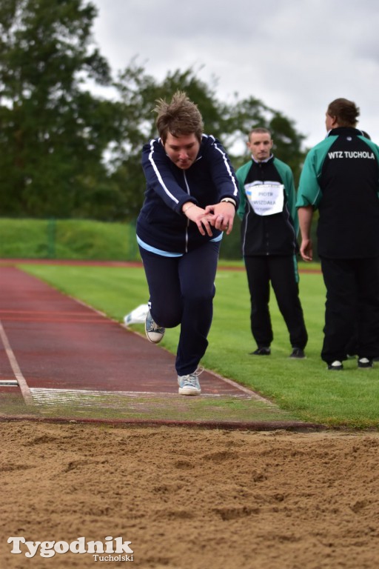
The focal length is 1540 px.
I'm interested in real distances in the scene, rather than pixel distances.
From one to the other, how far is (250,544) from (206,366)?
28.2ft

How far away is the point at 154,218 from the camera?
1008 cm

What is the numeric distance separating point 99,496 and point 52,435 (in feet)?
6.78

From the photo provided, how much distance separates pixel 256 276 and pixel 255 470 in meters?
7.61

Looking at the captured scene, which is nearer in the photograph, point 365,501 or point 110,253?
point 365,501

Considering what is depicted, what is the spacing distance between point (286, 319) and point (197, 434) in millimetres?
6404

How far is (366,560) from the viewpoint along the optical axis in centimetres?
523

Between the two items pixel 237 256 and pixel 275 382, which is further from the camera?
pixel 237 256

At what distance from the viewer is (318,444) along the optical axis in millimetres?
8209

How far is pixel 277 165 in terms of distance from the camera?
1452 centimetres

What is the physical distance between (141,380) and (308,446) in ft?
14.5

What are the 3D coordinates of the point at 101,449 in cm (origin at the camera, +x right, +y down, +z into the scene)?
(-45, 84, 785)

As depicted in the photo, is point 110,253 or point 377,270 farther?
point 110,253

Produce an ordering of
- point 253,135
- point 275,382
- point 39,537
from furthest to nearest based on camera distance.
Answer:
point 253,135 > point 275,382 > point 39,537

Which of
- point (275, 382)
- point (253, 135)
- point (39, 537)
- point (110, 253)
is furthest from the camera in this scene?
point (110, 253)

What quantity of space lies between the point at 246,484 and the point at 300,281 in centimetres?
3743

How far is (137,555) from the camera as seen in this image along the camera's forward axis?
5193 millimetres

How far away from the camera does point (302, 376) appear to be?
500 inches

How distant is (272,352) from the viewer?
15.9 metres

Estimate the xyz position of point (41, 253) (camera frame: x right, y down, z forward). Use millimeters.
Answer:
(-6836, -1422, 71150)

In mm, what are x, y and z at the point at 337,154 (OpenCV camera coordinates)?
(1258, -1107, 13095)

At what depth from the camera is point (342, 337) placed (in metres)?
13.3

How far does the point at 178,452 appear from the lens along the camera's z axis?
25.6 feet
